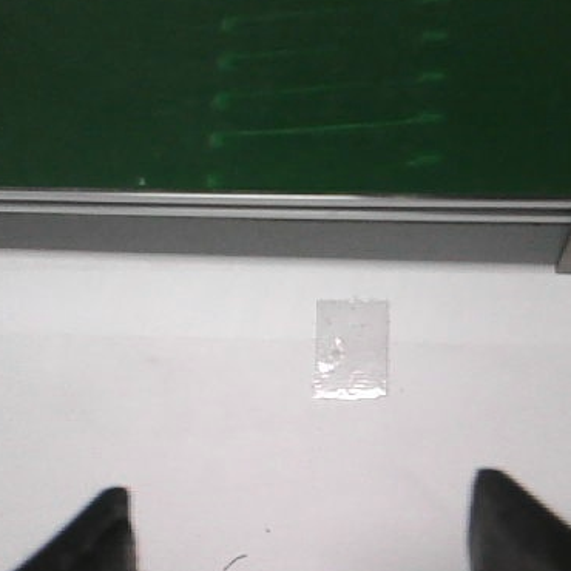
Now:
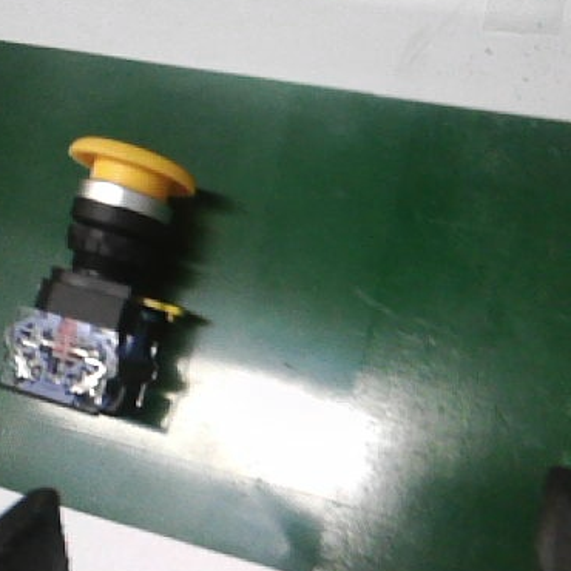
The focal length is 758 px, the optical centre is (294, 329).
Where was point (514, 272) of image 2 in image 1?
out of view
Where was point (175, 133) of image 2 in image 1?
out of view
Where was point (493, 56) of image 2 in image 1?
out of view
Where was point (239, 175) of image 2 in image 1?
out of view
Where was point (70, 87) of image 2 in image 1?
out of view
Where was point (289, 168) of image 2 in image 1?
out of view
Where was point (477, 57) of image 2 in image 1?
out of view
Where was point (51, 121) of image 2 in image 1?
out of view
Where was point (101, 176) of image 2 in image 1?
out of view
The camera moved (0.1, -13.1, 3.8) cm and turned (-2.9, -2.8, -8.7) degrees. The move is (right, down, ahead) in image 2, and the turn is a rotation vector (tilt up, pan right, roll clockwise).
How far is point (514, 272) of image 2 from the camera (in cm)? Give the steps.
Same point in image 1: out of view, so can't triangulate
Depth ≈ 22.4 cm
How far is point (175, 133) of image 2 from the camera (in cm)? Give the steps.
Same point in image 1: out of view, so can't triangulate
Depth ≈ 25.4 cm
